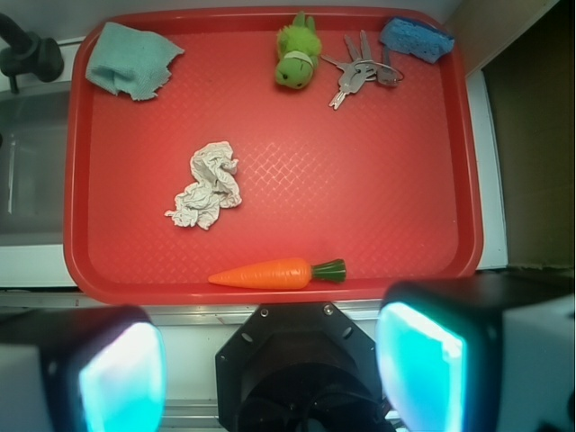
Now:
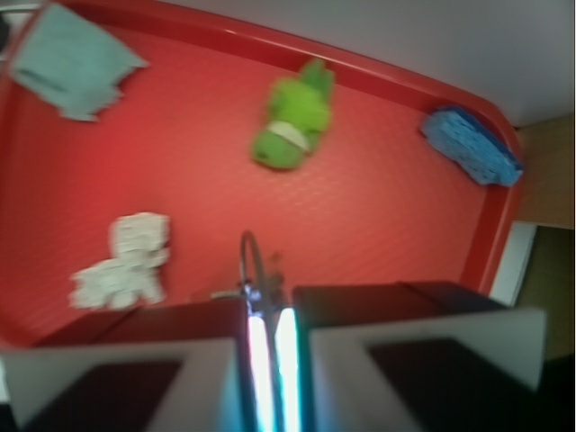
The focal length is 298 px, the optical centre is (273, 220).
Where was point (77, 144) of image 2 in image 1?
[148, 114]
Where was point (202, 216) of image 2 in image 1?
[253, 137]
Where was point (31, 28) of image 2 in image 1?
[95, 44]
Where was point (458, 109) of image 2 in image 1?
[397, 17]
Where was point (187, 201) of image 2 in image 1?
[239, 129]
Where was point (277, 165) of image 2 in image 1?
[295, 83]
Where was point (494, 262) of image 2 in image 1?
[466, 107]
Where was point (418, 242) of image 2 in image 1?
[409, 113]
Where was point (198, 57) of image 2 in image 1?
[219, 37]
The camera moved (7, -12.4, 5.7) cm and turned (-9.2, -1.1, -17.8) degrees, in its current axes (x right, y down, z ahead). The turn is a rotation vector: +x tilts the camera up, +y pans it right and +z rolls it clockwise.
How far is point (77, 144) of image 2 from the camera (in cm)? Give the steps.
Same point in image 1: (148, 114)
Lens distortion: too large to triangulate
Depth by eye ≈ 20.9 cm
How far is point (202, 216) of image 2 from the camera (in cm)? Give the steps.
Same point in image 1: (253, 137)
Lens distortion: small
Without the rotation = (253, 137) rotated by (9.2, 1.1, 17.8) degrees = (293, 82)
Disparity in y = 82 - 216 = -134 px
Pixels from centre = 82 - 220 = -138 px
Depth = (focal length · move down - pixels from centre · move ahead) / disparity = (298 · (-12.4) - (-138) · 5.7) / (-134) = (-3695.2 - (-786.6)) / (-134) = -2908.6 / (-134) = 21.7 cm
